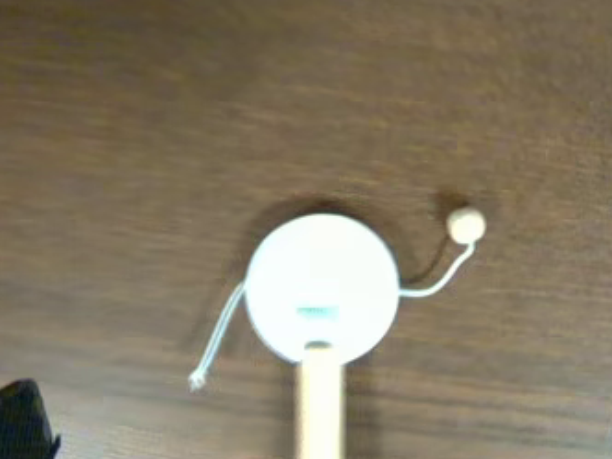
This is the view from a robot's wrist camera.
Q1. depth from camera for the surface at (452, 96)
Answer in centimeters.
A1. Approximately 20.9 cm

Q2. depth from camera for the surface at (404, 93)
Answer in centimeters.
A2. Approximately 21.2 cm

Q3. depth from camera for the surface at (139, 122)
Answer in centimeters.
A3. Approximately 23.0 cm

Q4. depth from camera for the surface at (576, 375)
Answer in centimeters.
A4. Approximately 20.3 cm

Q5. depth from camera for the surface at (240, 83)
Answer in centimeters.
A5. Approximately 22.2 cm

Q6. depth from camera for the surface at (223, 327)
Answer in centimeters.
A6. Approximately 22.5 cm

